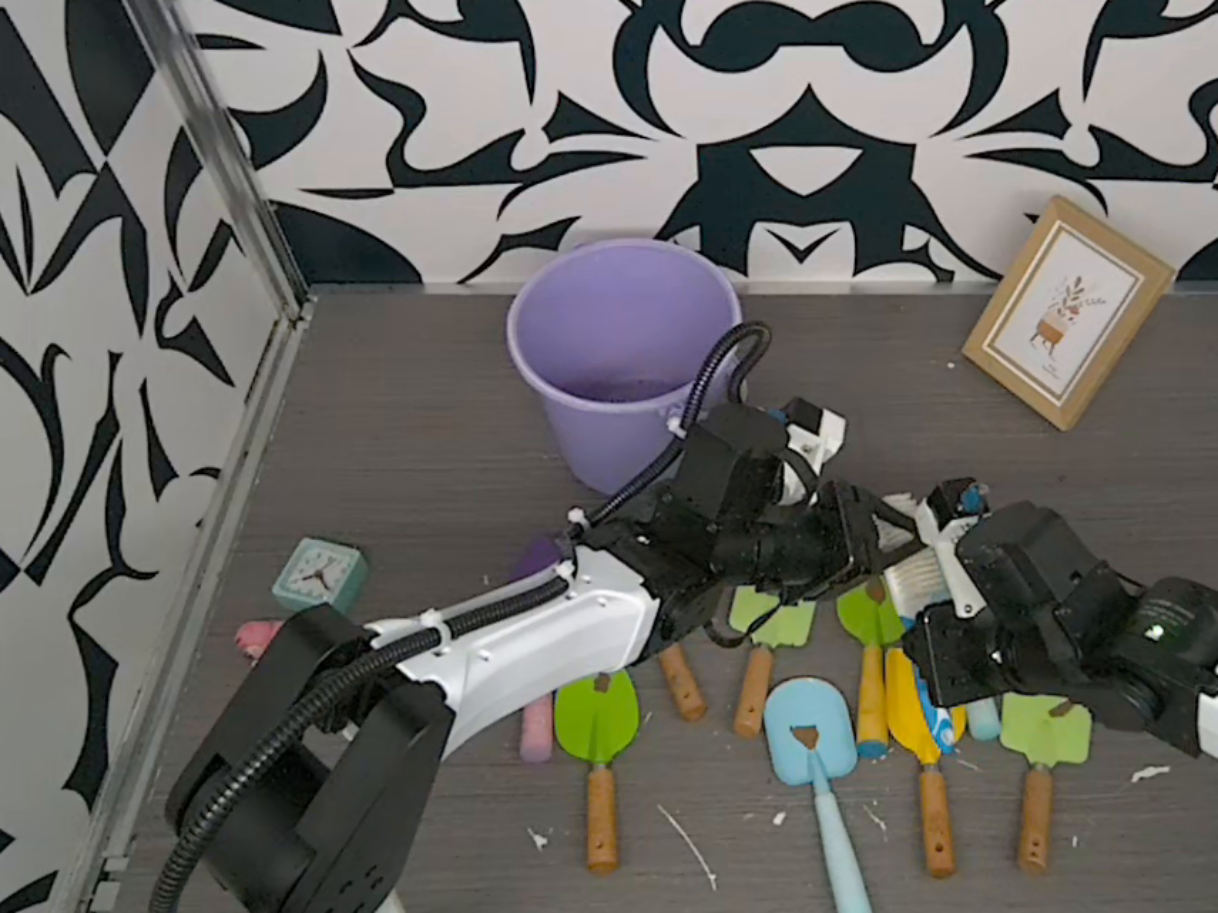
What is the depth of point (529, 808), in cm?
86.6
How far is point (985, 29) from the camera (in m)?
1.028
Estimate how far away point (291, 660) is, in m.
0.482
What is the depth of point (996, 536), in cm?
62.0
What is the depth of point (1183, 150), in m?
1.138
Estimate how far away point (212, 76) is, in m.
1.046
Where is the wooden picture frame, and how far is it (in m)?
(1079, 299), 1.083 m
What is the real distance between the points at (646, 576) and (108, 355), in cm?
60.1
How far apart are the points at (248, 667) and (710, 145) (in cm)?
66.0
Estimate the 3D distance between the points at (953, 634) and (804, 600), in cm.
11.4
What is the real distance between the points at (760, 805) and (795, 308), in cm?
56.8
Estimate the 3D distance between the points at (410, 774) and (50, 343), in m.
0.620
